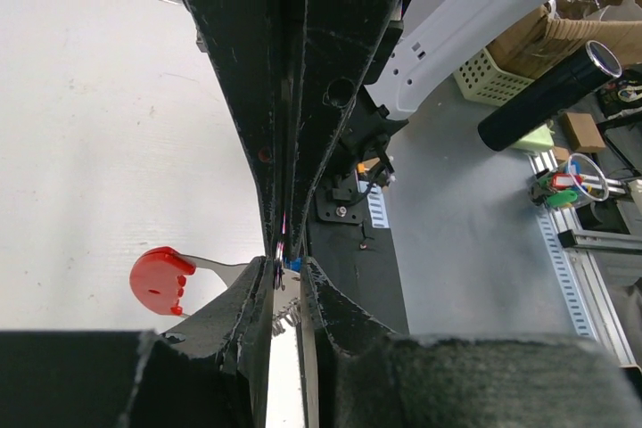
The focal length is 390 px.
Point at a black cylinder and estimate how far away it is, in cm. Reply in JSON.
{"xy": [586, 70], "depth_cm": 57.6}
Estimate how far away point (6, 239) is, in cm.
36.8
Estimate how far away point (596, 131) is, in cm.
263.1
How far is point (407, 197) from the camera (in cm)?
59.6
